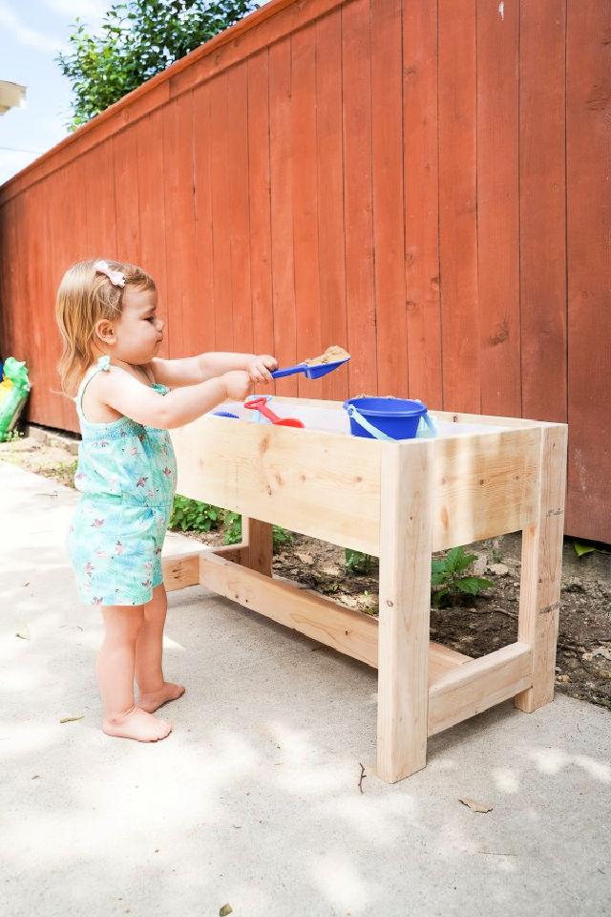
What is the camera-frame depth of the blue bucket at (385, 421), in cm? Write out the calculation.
Edges: (343, 406), (427, 410)
Physical size across the view ~ 21.6 cm
Apparent size = sqrt((427 - 343)**2 + (410 - 406)**2) = 84 px
Focal length ~ 770 px
Depth = focal length * physical size / apparent size = 770 * 21.6 / 84 = 198.0 cm
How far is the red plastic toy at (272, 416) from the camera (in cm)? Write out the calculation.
Edges: (250, 399), (299, 428)
Physical size across the view ~ 17.2 cm
Apparent size = sqrt((299 - 250)**2 + (428 - 399)**2) = 57 px
Depth = focal length * physical size / apparent size = 770 * 17.2 / 57 = 232.4 cm
